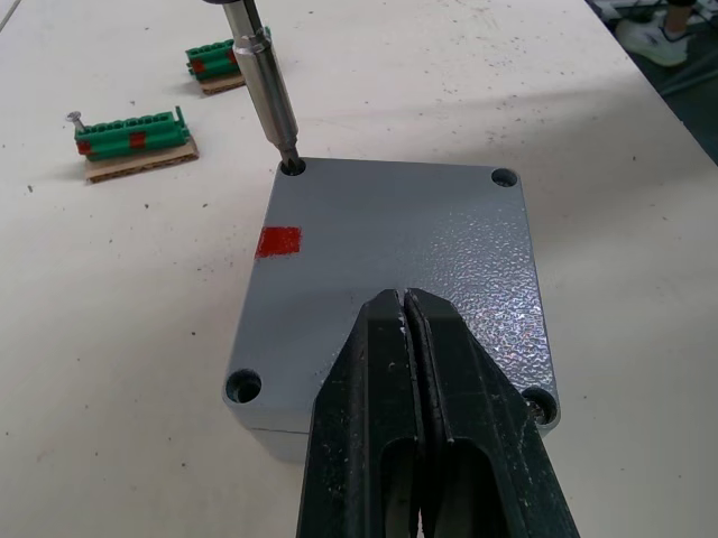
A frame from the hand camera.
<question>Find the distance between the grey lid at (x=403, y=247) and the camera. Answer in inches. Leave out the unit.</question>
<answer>4.4</answer>
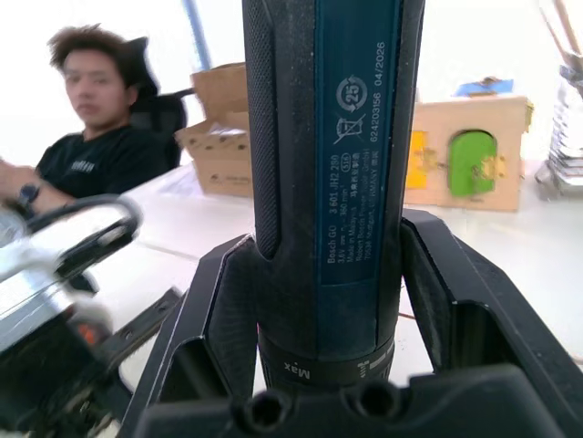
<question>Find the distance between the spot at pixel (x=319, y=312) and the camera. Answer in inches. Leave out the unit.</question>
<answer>3.2</answer>
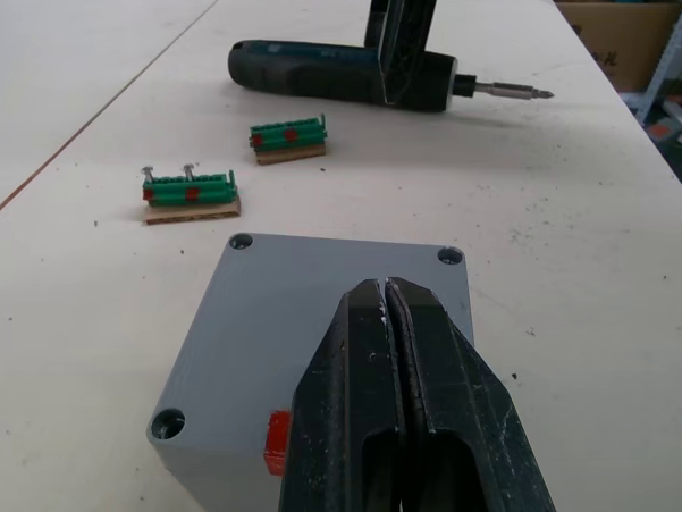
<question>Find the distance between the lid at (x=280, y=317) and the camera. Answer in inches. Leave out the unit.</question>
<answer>4.9</answer>
